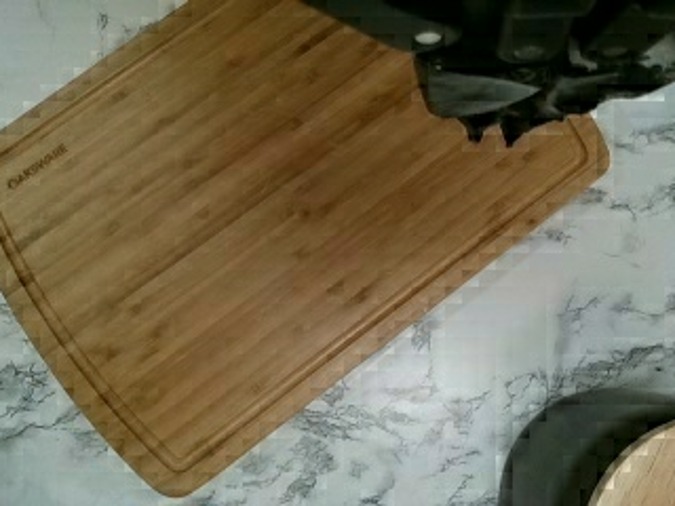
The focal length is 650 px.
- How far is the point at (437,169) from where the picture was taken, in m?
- 0.471 m
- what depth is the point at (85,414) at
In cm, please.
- 46.5 cm
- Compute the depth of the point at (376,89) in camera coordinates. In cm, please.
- 48.3 cm
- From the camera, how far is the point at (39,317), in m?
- 0.475 m
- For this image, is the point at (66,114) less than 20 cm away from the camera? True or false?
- false
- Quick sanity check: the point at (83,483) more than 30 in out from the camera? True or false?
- false
